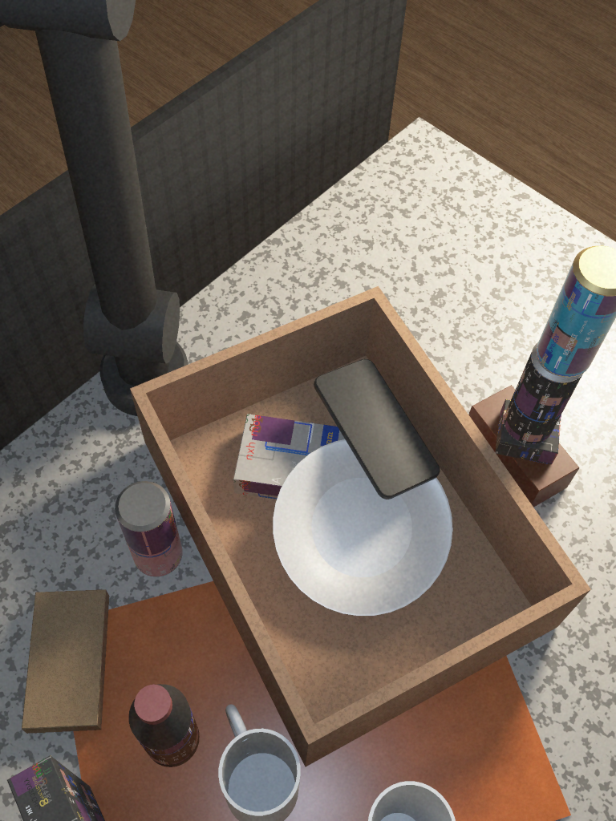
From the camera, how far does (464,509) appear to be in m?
1.019

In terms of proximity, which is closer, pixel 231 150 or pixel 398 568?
pixel 398 568

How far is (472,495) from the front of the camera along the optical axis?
98.9 centimetres

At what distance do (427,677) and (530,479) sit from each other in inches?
10.91

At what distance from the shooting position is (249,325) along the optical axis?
1.144m

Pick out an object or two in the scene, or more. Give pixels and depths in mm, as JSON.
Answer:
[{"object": "can", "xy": [537, 402], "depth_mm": 901}]

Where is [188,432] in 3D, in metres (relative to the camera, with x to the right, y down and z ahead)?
(-0.139, 0.026, 1.059)

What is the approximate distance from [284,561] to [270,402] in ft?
0.716

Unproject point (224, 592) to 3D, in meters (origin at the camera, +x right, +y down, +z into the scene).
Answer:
(-0.083, 0.181, 0.905)

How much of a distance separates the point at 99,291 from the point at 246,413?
0.788 feet

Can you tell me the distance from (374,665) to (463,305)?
0.481 meters

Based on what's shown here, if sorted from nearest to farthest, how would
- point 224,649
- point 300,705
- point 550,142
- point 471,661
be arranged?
point 300,705 < point 471,661 < point 224,649 < point 550,142

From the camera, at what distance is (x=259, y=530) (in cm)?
100.1

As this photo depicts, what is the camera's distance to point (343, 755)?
888 millimetres

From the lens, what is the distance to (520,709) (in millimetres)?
914

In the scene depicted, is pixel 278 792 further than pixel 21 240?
No

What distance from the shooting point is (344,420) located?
973 mm

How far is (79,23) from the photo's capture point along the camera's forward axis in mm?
653
